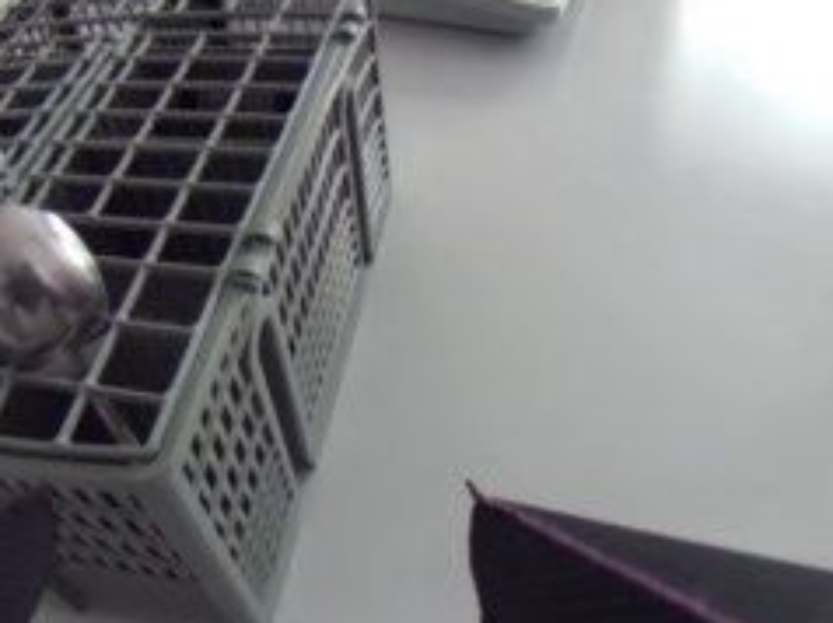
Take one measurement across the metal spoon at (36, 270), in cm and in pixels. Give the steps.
Actual span: about 3.2 cm
Endpoints: (36, 208), (36, 369)
Span in the image = 369 - 208 = 161 px
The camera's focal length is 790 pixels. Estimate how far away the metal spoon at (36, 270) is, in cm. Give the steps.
Depth = focal length * actual span / span in the image = 790 * 3.2 / 161 = 15.7 cm
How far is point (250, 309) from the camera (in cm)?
17.8
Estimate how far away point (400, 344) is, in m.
0.30
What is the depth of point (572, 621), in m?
0.07
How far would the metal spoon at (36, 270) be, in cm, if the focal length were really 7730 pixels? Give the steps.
Depth = focal length * actual span / span in the image = 7730 * 3.2 / 161 = 153.6 cm
